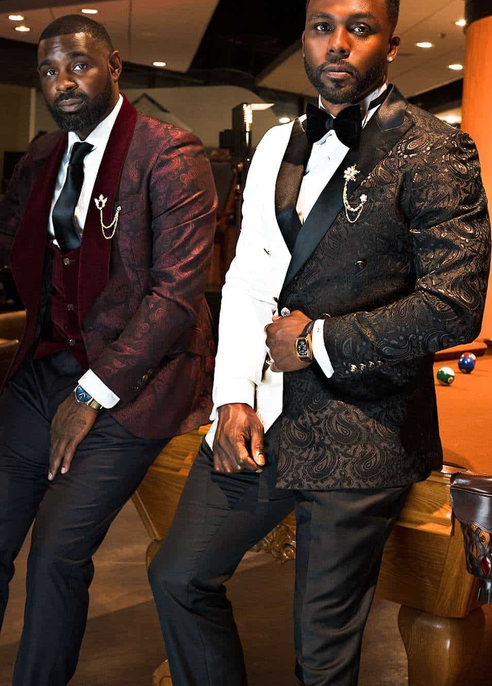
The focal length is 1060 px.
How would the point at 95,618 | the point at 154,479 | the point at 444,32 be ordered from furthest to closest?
the point at 444,32 > the point at 95,618 > the point at 154,479

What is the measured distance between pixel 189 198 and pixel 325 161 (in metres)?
0.40

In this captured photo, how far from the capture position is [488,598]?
209cm

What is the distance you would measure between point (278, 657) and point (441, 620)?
113 centimetres

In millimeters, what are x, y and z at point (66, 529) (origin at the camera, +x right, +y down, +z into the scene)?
(-376, 390, 2207)

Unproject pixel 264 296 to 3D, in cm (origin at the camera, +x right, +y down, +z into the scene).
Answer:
(4, -10, 218)

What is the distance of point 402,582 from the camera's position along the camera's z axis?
233 centimetres

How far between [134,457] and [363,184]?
80 centimetres

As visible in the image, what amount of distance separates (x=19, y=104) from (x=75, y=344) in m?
11.7

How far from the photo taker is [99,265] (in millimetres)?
2359

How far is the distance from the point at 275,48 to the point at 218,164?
2192 mm

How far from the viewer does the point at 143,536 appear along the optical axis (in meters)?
4.78

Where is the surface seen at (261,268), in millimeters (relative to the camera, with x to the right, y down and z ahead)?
(32, -151, 2178)

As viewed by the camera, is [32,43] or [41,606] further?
[32,43]

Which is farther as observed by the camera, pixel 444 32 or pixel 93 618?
pixel 444 32

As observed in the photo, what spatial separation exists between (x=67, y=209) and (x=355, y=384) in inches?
33.0

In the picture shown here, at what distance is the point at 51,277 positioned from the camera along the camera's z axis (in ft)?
8.07

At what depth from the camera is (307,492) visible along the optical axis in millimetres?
2011

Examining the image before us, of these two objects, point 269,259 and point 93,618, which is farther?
point 93,618

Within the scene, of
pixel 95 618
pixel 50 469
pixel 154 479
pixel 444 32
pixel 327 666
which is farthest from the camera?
pixel 444 32

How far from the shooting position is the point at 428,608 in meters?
2.30

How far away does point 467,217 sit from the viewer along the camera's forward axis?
1.91 metres

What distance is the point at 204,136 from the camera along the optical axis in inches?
547
